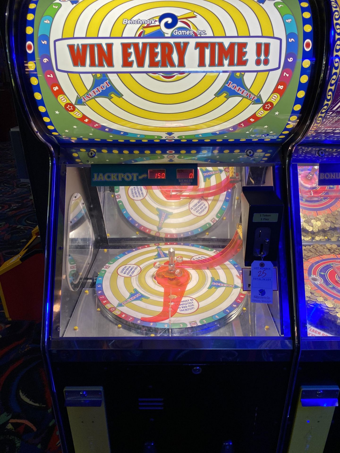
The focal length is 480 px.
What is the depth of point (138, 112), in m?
1.08
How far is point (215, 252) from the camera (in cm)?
146.2
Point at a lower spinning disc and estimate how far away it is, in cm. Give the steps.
Location: (146, 294)
Endpoints: (96, 284), (244, 294)
Size in the image = sqrt((244 - 96)^2 + (294 - 284)^2) = 148 px
Actual size: about 41.2 cm
Distance = focal length * actual size / size in the image = 480 * 41.2 / 148 = 133.6 cm
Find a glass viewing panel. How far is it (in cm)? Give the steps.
Location: (167, 262)
Endpoints: (56, 287), (283, 266)
Size in the image = sqrt((283 - 56)^2 + (287 - 266)^2) = 228 px
Actual size: about 66.7 cm
Distance = focal length * actual size / size in the image = 480 * 66.7 / 228 = 140.4 cm
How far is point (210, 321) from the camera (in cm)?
121.7
